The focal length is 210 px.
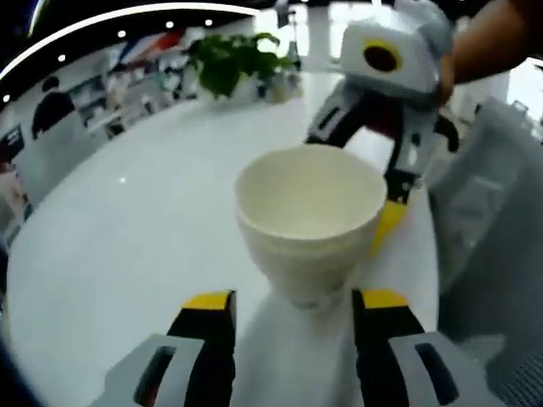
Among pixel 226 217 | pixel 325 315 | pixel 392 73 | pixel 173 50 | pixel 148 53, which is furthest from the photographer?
pixel 173 50

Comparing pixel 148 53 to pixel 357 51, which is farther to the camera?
pixel 148 53

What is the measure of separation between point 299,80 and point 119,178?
691 mm

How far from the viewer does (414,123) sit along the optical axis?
0.12 meters

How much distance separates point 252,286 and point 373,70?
0.667 ft

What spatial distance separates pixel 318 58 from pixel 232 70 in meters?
5.06

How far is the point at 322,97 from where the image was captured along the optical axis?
71.8 centimetres

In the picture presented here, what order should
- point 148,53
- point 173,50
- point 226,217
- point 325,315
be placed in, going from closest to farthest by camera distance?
1. point 325,315
2. point 226,217
3. point 148,53
4. point 173,50

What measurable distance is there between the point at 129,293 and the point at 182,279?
0.07 meters

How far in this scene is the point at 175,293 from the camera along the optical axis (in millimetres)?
180

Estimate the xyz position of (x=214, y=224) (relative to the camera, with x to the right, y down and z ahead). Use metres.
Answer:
(-0.071, 0.026, 0.250)

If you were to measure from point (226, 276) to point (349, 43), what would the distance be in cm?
22.3

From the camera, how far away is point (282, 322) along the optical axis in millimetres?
151

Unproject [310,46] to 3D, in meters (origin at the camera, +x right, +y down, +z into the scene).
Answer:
(0.906, -4.017, 4.091)

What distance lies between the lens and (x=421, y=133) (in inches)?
4.59

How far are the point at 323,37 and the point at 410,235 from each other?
562.8 cm

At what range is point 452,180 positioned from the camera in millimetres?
206

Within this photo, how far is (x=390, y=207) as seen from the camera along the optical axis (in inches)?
4.87

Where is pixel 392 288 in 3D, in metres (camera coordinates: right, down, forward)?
(0.110, 0.079, 0.155)

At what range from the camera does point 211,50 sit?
506 millimetres

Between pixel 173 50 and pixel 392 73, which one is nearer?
pixel 392 73

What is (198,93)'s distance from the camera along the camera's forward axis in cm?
105.3
